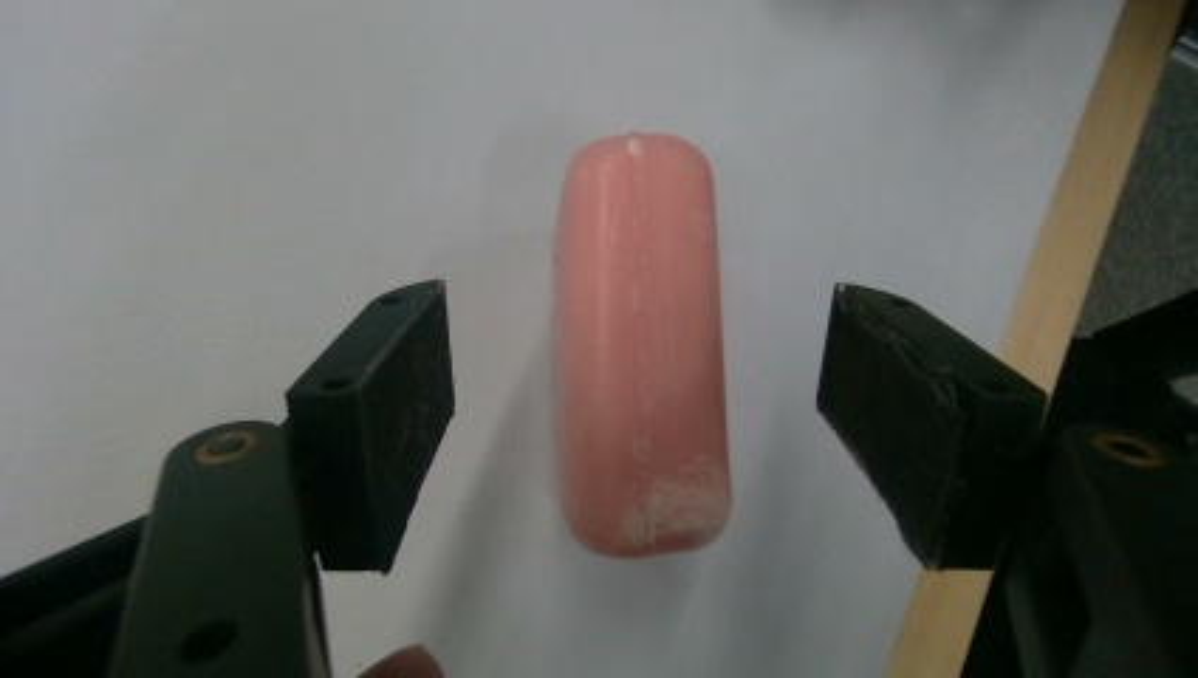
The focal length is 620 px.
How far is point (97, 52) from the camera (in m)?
0.16
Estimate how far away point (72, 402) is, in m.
0.14
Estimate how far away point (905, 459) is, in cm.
8.5
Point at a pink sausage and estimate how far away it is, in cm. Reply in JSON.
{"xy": [642, 419], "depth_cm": 10.3}
